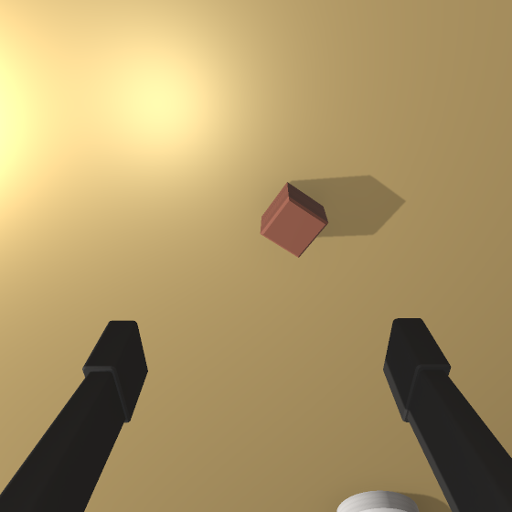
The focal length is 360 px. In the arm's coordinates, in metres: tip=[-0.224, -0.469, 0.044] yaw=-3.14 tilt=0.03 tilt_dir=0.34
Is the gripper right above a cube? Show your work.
Cube: at (293, 220)
Where the gripper would land: (269, 201)
Error right in the image ≈ 0.013 m
Error up in the image ≈ -0.001 m
Image right, in the arm's axes = (cos(yaw), sin(yaw)) = (cos(-3.14), sin(-3.14)) = (-1.000, -0.002)
Image up, in the arm's axes = (-sin(yaw), cos(yaw)) = (0.002, -1.000)
Move = error right · image right + error up · image up = 0.013 · (-1.000, -0.002) + (-0.001) · (0.002, -1.000) = (-0.013, 0.001) m
Goal = tip + move = (-0.224, -0.469) + (-0.013, 0.001) = (-0.237, -0.468) m
Distance to move = √((-0.013)² + 0.001²) = 0.013 m
Lined up (within 0.02 m)? 0.013 < 0.02, so yes
